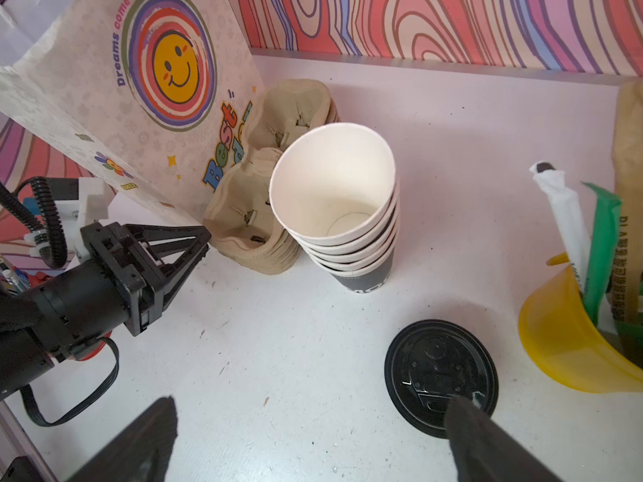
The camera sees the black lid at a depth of 27 centimetres.
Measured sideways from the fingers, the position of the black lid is 12 centimetres to the right.
